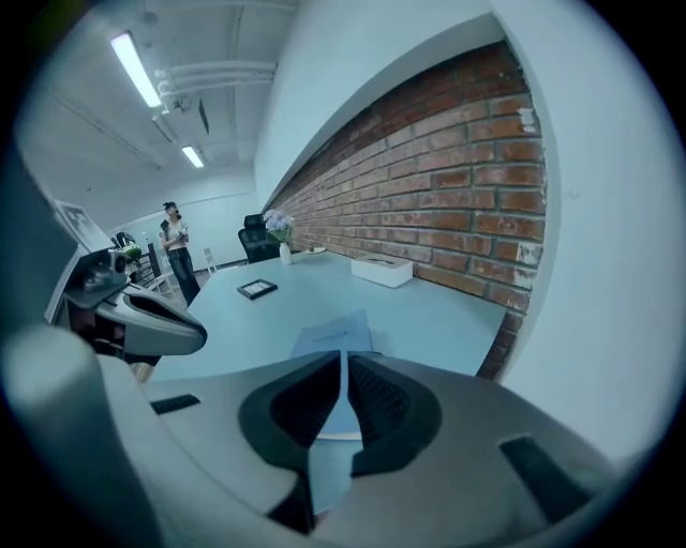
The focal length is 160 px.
- depth of point (258, 330)
Answer in millimetres. Just the number.
= 356
- Is point (436, 153) or point (482, 189) the nearer one?
= point (482, 189)
- Camera distance of point (217, 191)? Answer in millimetres. Just the number.
= 3414
- How much is the distance from point (248, 285) to point (230, 187)? Answer in millimetres. Just the number.
= 4827
